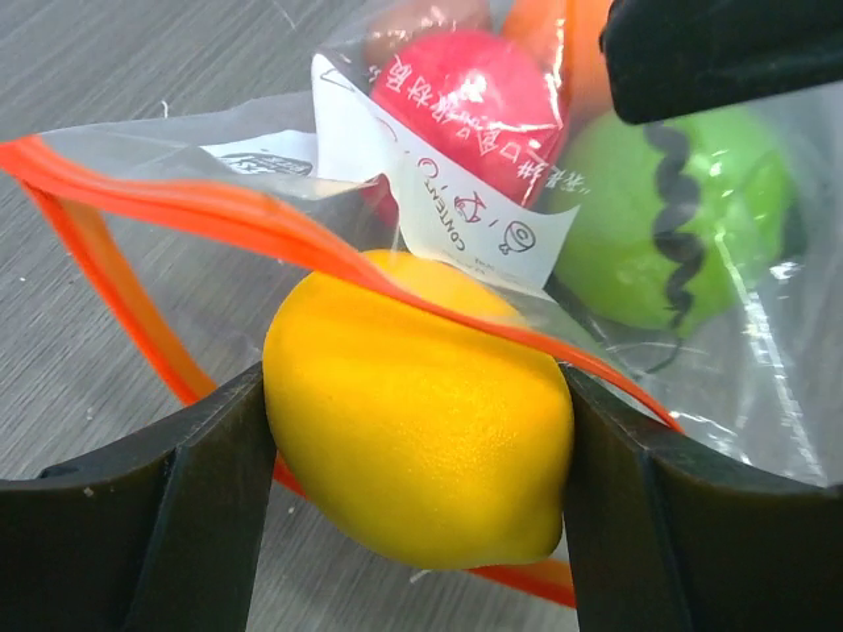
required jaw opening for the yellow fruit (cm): 7
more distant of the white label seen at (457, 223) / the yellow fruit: white label
